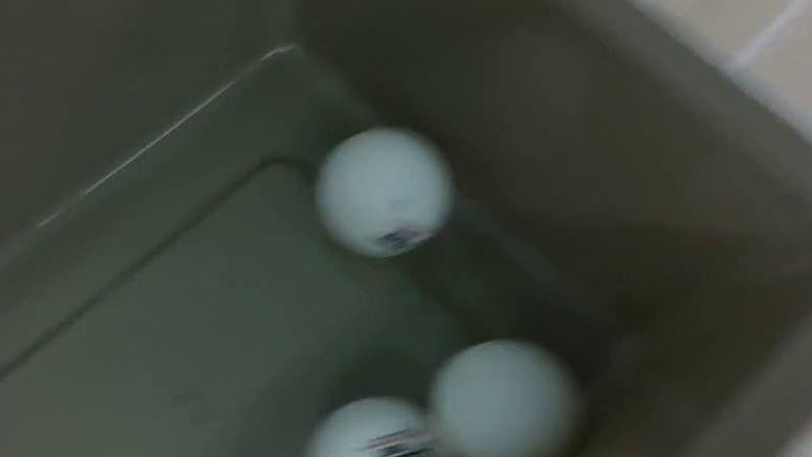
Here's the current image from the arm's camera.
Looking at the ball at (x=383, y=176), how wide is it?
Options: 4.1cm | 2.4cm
4.1cm
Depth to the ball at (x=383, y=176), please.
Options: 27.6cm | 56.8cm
27.6cm
